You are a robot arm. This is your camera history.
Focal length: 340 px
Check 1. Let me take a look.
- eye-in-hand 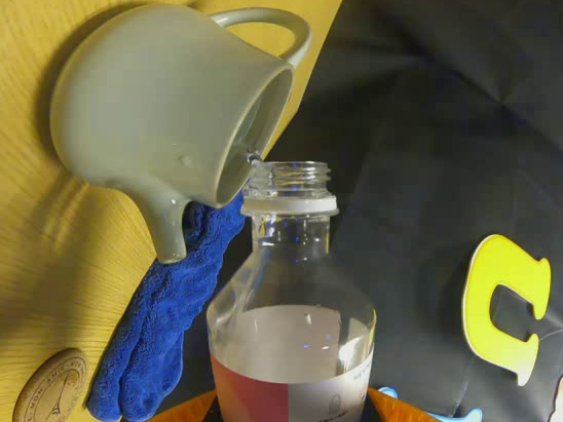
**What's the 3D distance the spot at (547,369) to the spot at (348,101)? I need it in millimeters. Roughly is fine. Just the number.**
849

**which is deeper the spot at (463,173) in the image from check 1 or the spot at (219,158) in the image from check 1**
spot at (463,173) in the image from check 1

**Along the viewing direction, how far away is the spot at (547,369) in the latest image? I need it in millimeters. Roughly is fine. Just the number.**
521

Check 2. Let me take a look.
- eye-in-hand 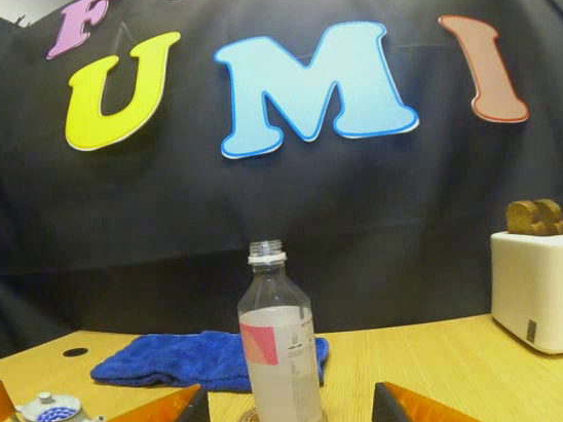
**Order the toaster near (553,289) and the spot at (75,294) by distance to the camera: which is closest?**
toaster near (553,289)

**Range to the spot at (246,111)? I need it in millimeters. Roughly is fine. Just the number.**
595

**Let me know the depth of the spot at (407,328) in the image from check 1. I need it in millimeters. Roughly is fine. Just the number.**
501

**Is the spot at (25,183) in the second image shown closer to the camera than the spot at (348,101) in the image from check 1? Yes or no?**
No.

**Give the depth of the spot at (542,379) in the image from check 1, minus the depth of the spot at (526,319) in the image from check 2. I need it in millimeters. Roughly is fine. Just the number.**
209

